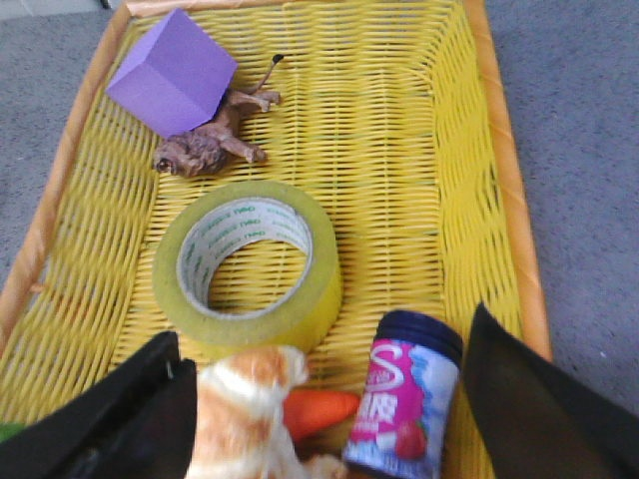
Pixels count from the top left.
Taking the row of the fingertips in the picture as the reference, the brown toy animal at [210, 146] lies above it.
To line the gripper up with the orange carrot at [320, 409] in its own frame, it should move 1 mm left and 114 mm down.
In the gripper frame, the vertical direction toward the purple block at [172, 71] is up.
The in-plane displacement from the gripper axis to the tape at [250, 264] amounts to 51 mm left and 75 mm down.
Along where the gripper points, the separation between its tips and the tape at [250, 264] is 216 mm.
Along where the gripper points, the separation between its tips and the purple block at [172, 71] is 255 mm.
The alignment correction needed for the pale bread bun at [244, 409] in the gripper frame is 35 mm left and 78 mm down.
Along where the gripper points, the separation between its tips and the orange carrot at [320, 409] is 117 mm.
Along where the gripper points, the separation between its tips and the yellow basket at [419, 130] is 282 mm.
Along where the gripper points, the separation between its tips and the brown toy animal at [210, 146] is 252 mm.
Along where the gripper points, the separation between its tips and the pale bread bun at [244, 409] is 75 mm.
